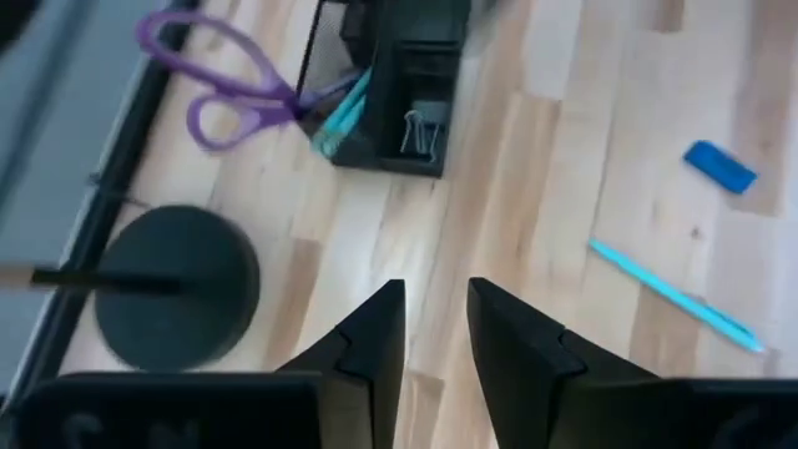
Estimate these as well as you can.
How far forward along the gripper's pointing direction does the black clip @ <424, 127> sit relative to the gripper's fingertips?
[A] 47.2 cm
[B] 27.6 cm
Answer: [B] 27.6 cm
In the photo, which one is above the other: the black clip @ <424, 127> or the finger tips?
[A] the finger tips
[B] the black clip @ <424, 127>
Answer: [B] the black clip @ <424, 127>
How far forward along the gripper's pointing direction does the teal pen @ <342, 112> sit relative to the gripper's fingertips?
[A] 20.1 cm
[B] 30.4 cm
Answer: [A] 20.1 cm
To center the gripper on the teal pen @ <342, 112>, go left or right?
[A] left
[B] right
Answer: [A] left
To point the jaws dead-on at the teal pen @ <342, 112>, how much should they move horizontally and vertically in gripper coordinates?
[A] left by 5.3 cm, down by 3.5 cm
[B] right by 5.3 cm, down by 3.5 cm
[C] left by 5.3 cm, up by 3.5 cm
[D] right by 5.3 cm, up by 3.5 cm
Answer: [C] left by 5.3 cm, up by 3.5 cm
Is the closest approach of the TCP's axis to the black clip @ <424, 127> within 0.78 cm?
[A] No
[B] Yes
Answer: [A] No
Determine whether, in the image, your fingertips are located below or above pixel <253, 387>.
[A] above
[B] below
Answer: [A] above
